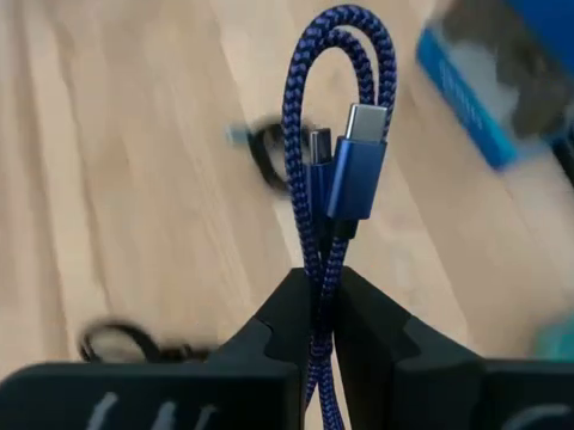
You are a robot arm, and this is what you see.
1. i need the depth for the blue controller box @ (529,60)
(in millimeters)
310 millimeters
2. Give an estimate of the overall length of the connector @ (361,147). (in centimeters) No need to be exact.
3 centimeters
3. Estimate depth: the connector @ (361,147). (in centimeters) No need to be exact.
8 centimeters
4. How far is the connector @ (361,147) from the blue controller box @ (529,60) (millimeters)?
316 millimeters
